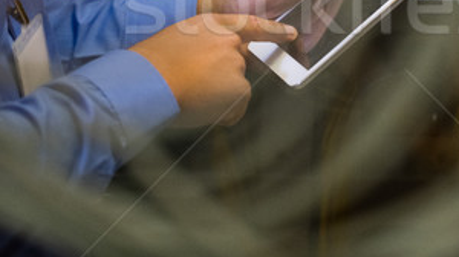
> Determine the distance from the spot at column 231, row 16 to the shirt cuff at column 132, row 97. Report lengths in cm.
Roughly 10 centimetres.
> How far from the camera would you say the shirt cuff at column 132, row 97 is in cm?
I'd say 92 centimetres.
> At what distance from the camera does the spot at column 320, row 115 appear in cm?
I'd estimate 97 centimetres.
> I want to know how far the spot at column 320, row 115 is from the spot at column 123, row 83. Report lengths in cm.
Approximately 17 centimetres.
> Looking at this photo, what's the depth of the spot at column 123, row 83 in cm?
91 centimetres.
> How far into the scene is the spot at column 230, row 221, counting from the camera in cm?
98 centimetres or so.
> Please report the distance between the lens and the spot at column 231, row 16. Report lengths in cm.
Maybe 95 centimetres.
